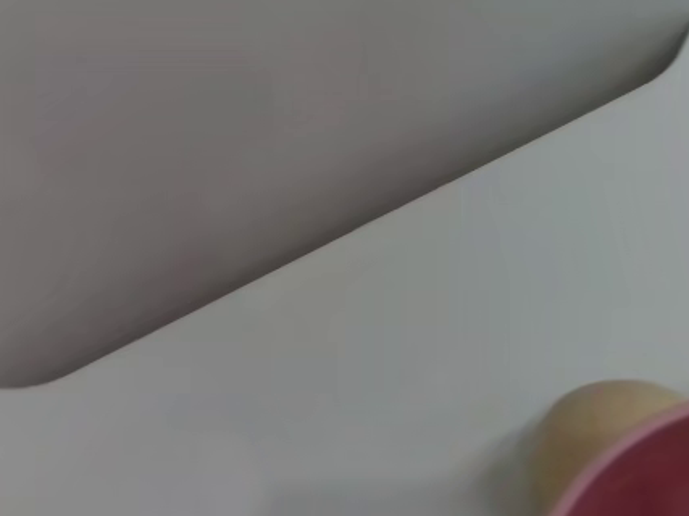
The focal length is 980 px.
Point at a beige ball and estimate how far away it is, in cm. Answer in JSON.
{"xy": [597, 424], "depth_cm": 31.3}
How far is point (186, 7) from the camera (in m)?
0.342
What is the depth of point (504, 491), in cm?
35.2
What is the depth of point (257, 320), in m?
0.420
